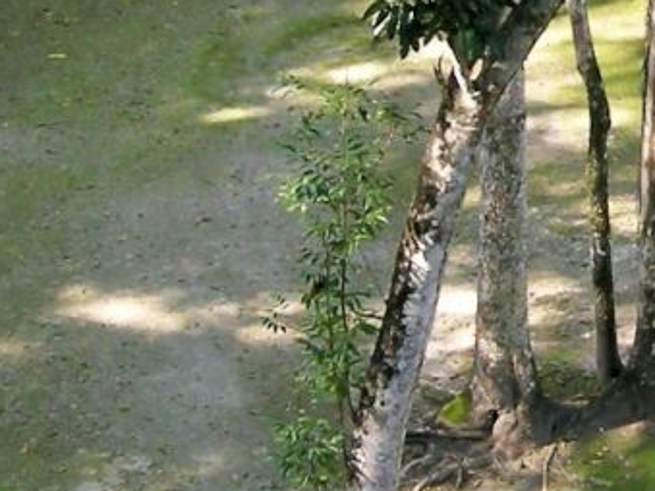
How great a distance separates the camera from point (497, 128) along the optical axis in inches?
370

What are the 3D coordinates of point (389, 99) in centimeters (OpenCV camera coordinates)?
(24, -56, 1272)

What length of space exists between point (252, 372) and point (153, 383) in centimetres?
32

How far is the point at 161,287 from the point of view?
11399mm

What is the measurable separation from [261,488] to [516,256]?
1064mm

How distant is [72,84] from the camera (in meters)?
13.2

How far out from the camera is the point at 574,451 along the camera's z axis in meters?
10.1

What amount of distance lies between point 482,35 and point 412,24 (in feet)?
0.48

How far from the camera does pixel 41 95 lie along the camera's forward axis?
1305cm

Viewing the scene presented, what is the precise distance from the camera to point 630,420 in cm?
1024

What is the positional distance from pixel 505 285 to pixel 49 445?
61.7 inches

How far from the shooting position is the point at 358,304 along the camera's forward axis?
843 cm

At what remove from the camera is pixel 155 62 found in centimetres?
1334

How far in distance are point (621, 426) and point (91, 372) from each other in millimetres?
1783

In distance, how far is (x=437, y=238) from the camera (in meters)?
7.08

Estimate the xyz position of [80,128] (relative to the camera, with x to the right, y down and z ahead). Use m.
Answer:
(-0.93, -0.45, 12.73)

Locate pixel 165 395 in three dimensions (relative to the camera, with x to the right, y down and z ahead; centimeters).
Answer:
(-51, 48, 1066)
